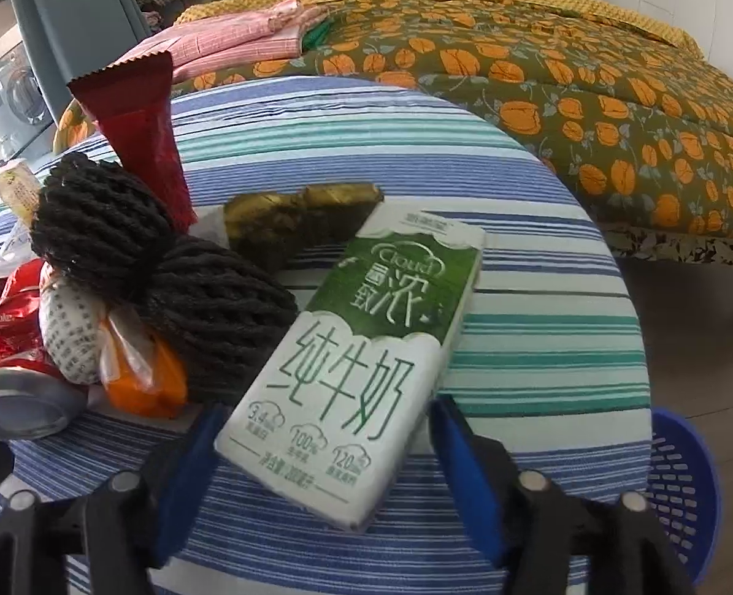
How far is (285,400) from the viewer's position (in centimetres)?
10.3

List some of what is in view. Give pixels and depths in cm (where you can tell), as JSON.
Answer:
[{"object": "blue basket", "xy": [685, 492]}, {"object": "crushed red can", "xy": [13, 388], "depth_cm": 9.5}, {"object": "bed", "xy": [602, 94], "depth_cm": 38.0}, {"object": "orange bag", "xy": [148, 375], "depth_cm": 10.4}, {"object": "red wrapper", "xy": [142, 136], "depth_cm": 11.7}]

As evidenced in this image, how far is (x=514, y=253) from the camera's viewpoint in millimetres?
190

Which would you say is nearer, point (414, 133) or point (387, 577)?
point (387, 577)

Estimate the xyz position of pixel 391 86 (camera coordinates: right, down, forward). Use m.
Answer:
(0.032, -0.223, 0.355)

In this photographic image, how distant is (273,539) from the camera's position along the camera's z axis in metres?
0.109

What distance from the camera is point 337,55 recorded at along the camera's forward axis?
405 mm

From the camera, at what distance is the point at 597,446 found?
12.3cm

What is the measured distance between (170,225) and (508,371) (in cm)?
14.6

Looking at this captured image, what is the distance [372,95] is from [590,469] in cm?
35.4

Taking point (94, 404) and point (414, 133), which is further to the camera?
point (414, 133)

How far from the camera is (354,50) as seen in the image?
40.4cm

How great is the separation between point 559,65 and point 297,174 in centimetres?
41.2

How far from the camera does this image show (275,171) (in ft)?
0.837

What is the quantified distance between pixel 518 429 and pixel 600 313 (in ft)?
0.259

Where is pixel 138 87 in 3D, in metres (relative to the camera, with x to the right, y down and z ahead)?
(-0.082, -0.080, 0.105)

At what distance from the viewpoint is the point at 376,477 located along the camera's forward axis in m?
0.090

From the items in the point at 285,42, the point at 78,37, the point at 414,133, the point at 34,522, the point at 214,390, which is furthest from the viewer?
the point at 78,37
